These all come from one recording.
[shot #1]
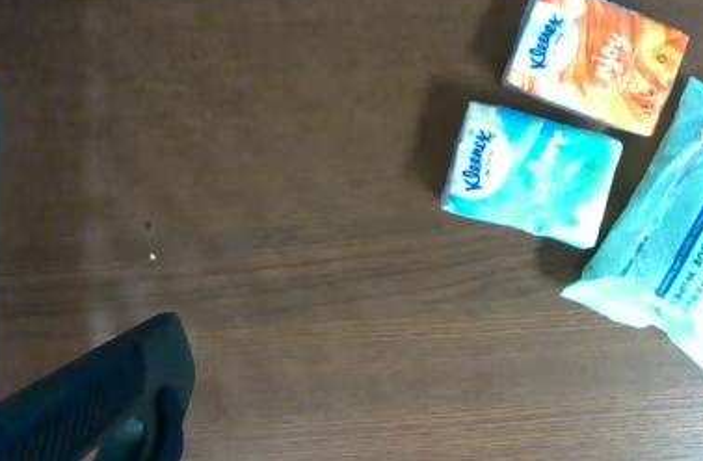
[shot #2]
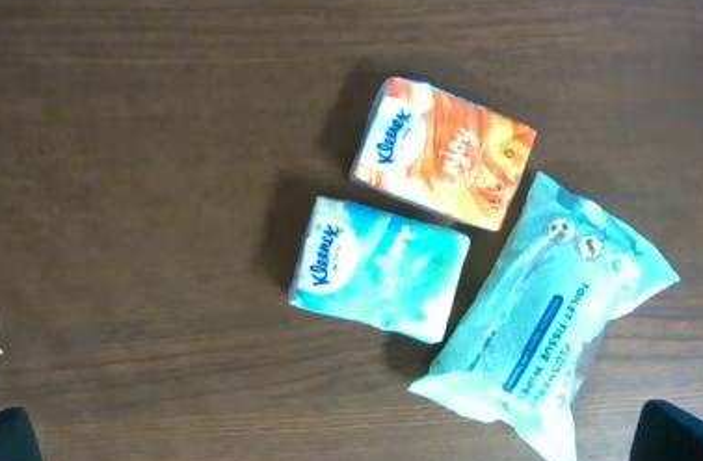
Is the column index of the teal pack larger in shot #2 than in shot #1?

no

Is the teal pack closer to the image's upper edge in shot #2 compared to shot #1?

no

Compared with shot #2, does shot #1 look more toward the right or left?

left

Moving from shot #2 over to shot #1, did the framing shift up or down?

down

